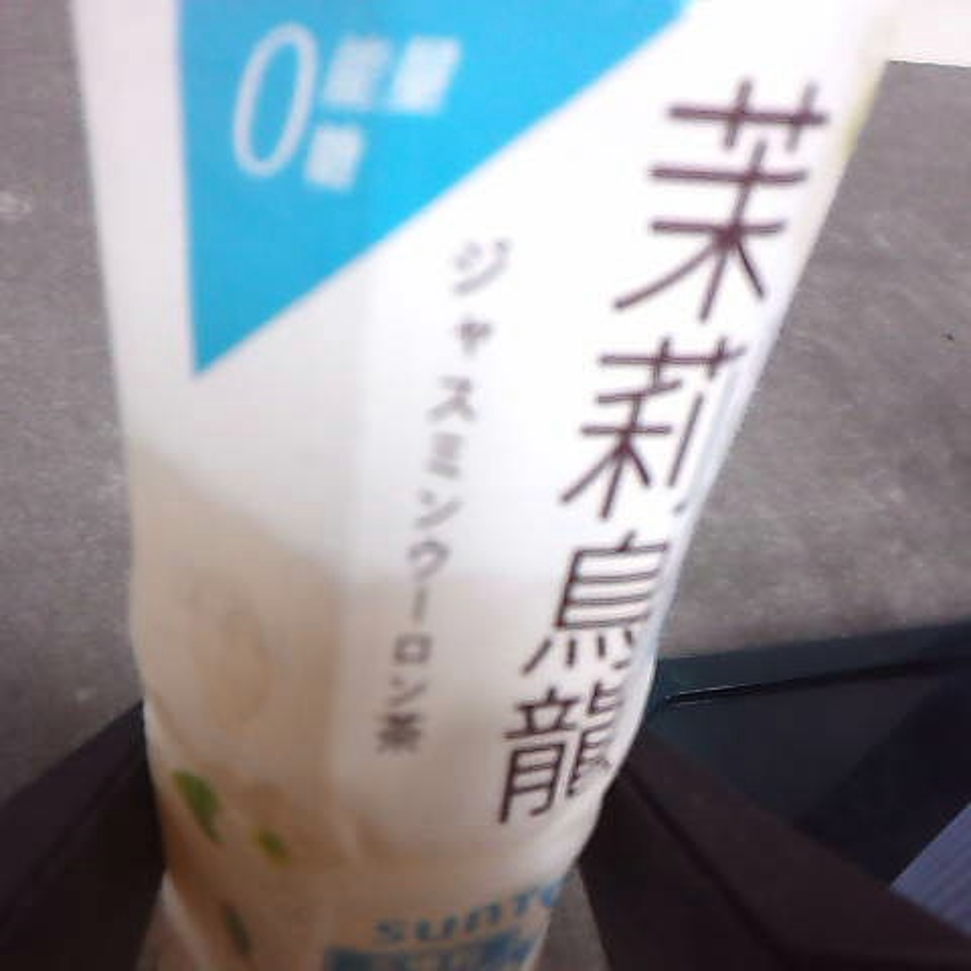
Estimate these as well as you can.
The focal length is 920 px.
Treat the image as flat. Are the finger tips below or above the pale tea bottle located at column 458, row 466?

The finger tips appear below the pale tea bottle located at column 458, row 466 in the image.

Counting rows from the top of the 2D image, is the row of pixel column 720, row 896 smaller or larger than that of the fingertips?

The row number is larger for pixel column 720, row 896.

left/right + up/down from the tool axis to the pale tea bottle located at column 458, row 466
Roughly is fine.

Right 1 centimetre, up 5 centimetres.

